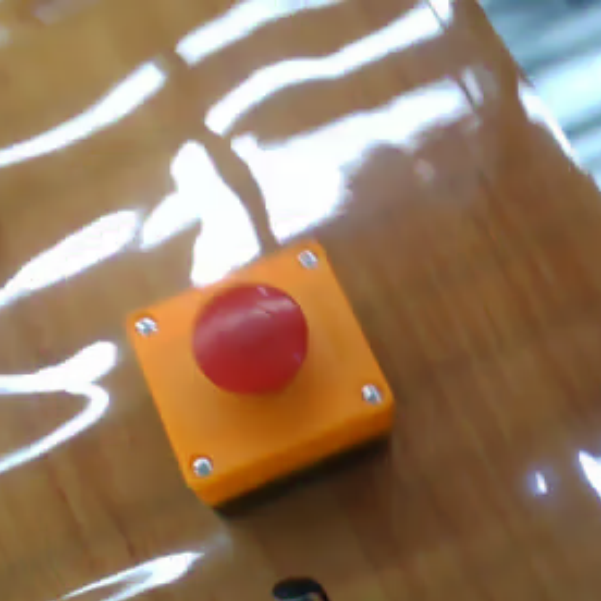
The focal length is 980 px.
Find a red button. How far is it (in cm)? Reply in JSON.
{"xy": [249, 327], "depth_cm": 31.4}
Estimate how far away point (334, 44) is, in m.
0.43
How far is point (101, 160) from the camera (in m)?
0.43
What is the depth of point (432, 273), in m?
0.41
